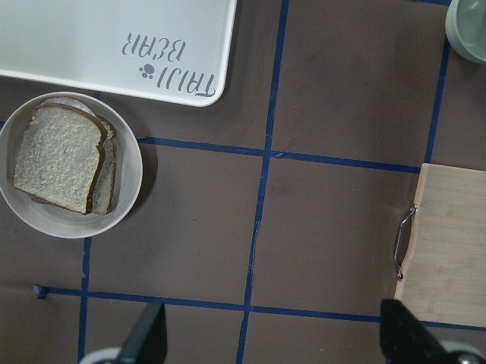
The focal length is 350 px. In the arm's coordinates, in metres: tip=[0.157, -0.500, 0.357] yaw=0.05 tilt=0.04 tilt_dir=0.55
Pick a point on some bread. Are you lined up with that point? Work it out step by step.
Bread: pixel (61, 153)
Going straight down, the gripper lands at: (246, 203)
Error right in the picture ≈ -0.239 m
Error up in the picture ≈ 0.076 m
Picture right, in the arm's axes = (cos(yaw), sin(yaw)) = (cos(0.05), sin(0.05)) = (0.999, 0.050)
Picture up, in the arm's axes = (-sin(yaw), cos(yaw)) = (-0.050, 0.999)
Move = error right · picture right + error up · picture up = -0.239 · (0.999, 0.050) + 0.076 · (-0.050, 0.999) = (-0.243, 0.064) m
New position = tip + move = (0.157, -0.500) + (-0.243, 0.064) = (-0.086, -0.436) m
Length of the move = √((-0.243)² + 0.064²) = 0.251 m
Lined up (within 0.02 m)? 0.251 ≥ 0.02, so no
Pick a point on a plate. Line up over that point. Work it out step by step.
Plate: pixel (53, 220)
Going straight down, the gripper lands at: (246, 203)
Error right in the picture ≈ -0.276 m
Error up in the picture ≈ -0.018 m
Picture right, in the arm's axes = (cos(yaw), sin(yaw)) = (cos(0.05), sin(0.05)) = (0.999, 0.050)
Picture up, in the arm's axes = (-sin(yaw), cos(yaw)) = (-0.050, 0.999)
Move = error right · picture right + error up · picture up = -0.276 · (0.999, 0.050) + (-0.018) · (-0.050, 0.999) = (-0.275, -0.032) m
New position = tip + move = (0.157, -0.500) + (-0.275, -0.032) = (-0.118, -0.532) m
Length of the move = √((-0.275)² + (-0.032)²) = 0.277 m
Lined up before moving (within 0.02 m)? 0.277 ≥ 0.02, so no
